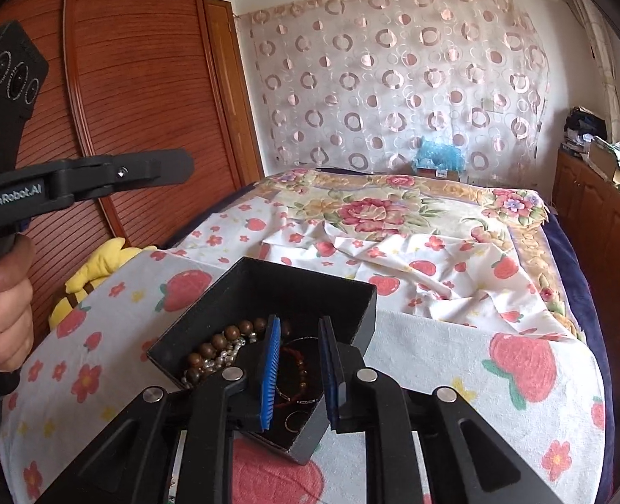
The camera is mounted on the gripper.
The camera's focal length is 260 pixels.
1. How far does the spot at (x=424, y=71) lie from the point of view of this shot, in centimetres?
Approximately 133.4 centimetres.
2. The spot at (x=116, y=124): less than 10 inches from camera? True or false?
false
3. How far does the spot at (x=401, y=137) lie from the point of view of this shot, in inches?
It's 66.7 inches away.
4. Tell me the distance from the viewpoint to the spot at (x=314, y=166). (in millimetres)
Estimated at 2112 millimetres.
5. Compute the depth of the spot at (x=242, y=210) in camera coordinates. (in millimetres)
1025 millimetres or so.
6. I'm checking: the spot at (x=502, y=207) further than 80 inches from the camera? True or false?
false
